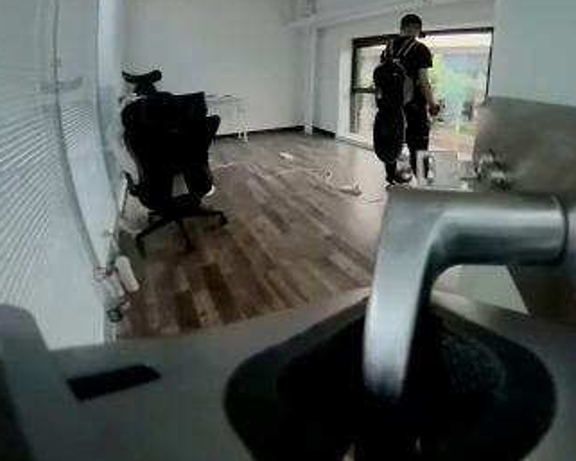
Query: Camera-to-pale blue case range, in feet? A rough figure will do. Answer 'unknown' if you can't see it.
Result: unknown
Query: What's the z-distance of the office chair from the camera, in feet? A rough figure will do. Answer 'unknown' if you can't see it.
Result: 5ft
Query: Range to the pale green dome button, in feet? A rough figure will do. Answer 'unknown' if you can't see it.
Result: unknown
